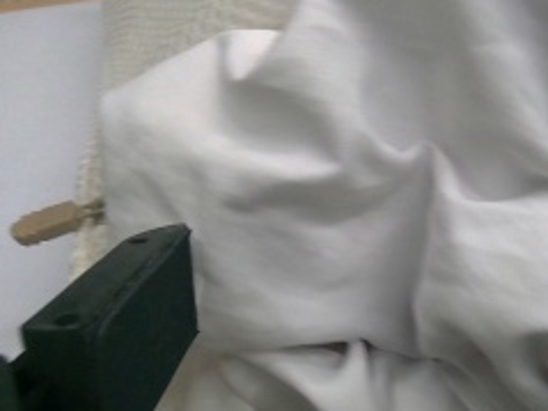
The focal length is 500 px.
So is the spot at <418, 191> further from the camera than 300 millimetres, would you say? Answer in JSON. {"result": false}
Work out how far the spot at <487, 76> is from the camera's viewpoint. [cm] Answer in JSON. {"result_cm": 10.2}
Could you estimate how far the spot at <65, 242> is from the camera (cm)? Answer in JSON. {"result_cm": 21.6}
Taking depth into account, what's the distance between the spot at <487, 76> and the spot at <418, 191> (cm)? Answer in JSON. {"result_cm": 2.8}
